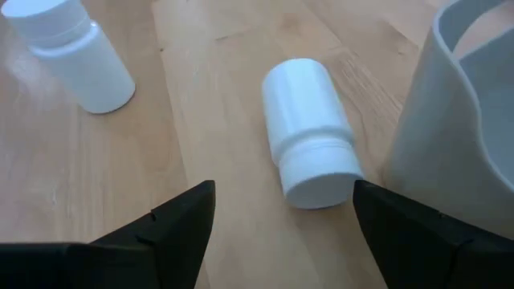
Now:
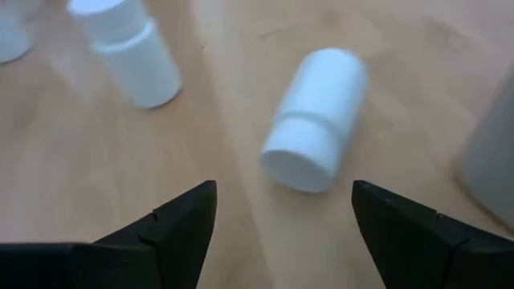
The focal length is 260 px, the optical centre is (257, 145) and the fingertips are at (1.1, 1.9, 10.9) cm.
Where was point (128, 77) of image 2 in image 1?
[74, 82]
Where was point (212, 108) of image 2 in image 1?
[166, 114]
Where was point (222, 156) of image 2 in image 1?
[172, 164]
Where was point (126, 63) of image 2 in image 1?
[70, 68]
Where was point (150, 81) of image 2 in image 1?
[99, 86]
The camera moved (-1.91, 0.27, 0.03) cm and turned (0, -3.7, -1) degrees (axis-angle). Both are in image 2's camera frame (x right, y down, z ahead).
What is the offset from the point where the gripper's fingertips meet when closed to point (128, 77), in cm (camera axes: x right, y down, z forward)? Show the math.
In image 1: (74, 82)
Lens distortion: small
Corrected for the turn = (74, 82) rotated by (0, 3.7, 1) degrees = (99, 82)
Parallax in x = 99 - 128 = -29 px
Pixels from centre = 99 - 257 = -158 px
Depth = (focal length × move right - pixels from centre × move ahead) / parallax = (260 × (-1.91) - (-158) × 0.03) / (-29) = (-496.6 - (-4.74)) / (-29) = -491.86 / (-29) = 17.0 cm
Right of the camera ≈ -8.6 cm
Down from the camera ≈ -4.5 cm
From the fingertips = (right, down, depth) - fingertips = (-8.6, -4.5, 17.0) - (1.1, 1.9, 10.9) = (-9.7, -6.4, 6.1) cm
If I closed now, would that point be between the fingertips? no
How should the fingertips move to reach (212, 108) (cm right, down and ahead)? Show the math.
In image 1: (166, 114)
Lens distortion: small
Corrected for the turn = (166, 114) rotated by (0, 3.7, 1) degrees = (185, 113)
Parallax in x = 185 - 212 = -27 px
Pixels from centre = 185 - 257 = -72 px
Depth = (focal length × move right - pixels from centre × move ahead) / parallax = (260 × (-1.91) - (-72) × 0.03) / (-27) = (-496.6 - (-2.16)) / (-27) = -494.44 / (-27) = 18.3 cm
Right of the camera = (x - centre x) × depth / focal length = (212 - 257) × 18.3 / 260 = -3.2 cm
Down from the camera = (y - centre y) × depth / focal length = (108 - 145) × 18.3 / 260 = -2.6 cm
From the fingertips = (right, down, depth) - fingertips = (-3.2, -2.6, 18.3) - (1.1, 1.9, 10.9) = (-4.3, -4.5, 7.4) cm
If I closed now, would that point be between the fingertips? no
